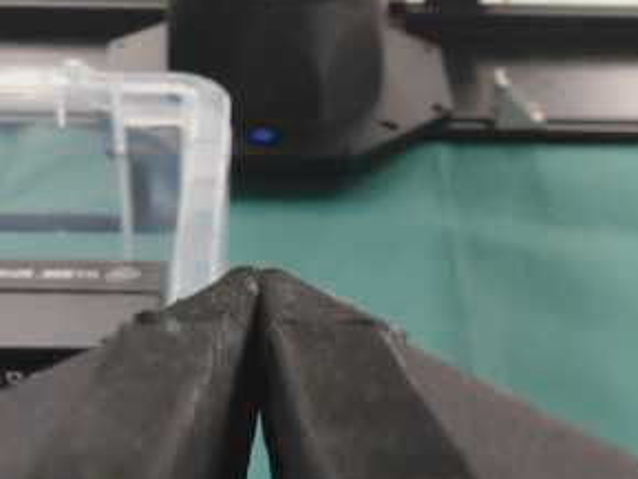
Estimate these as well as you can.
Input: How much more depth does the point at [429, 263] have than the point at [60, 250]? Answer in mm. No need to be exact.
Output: 147 mm
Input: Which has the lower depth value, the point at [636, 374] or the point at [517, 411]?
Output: The point at [517, 411]
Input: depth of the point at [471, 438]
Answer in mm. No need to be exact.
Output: 104 mm
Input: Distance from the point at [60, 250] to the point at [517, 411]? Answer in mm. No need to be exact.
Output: 429 mm
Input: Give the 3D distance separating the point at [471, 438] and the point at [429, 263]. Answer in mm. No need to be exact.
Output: 570 mm
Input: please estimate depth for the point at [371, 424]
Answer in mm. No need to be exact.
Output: 108 mm
